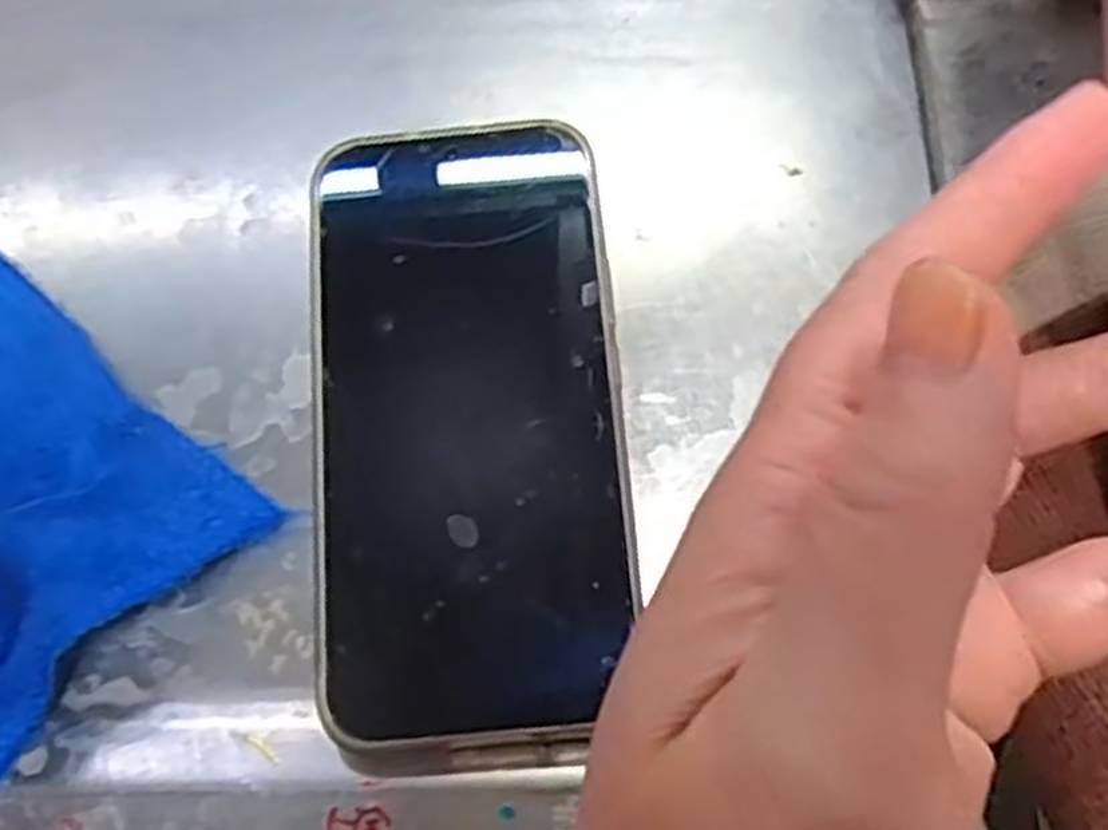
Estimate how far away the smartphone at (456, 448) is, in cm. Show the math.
Edge pixels: (477, 124), (489, 769)
Real size across the view: about 16.0 cm
Size in pixels = sqrt((489 - 477)^2 + (769 - 124)^2) = 645 px
Focal length: about 1070 px
Depth = focal length * real size / size in pixels = 1070 * 16.0 / 645 = 26.5 cm
